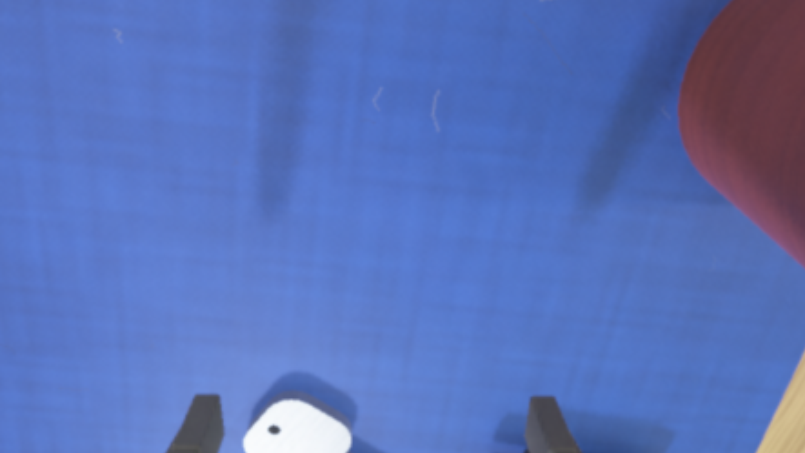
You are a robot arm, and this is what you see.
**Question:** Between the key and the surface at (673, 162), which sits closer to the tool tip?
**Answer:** key

